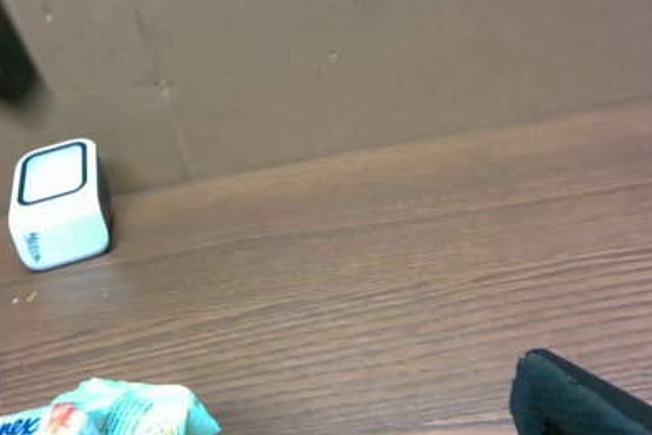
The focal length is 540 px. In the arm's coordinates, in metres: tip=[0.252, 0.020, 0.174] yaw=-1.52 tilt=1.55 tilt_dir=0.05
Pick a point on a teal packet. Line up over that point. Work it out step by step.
Teal packet: pixel (154, 422)
Where the gripper would land: below the picture
Offset right in the picture ≈ -0.052 m
Offset up in the picture ≈ 0.059 m
Picture right, in the arm's axes = (cos(yaw), sin(yaw)) = (cos(-1.52), sin(-1.52)) = (0.051, -0.999)
Picture up, in the arm's axes = (-sin(yaw), cos(yaw)) = (0.999, 0.051)
Move = offset right × picture right + offset up × picture up = -0.052 × (0.051, -0.999) + 0.059 × (0.999, 0.051) = (0.056, 0.055) m
Target = tip + move = (0.252, 0.020) + (0.056, 0.055) = (0.308, 0.075) m
Distance to move = √(0.056² + 0.055²) = 0.078 m
Lined up already (within 0.02 m)? 0.078 ≥ 0.02, so no
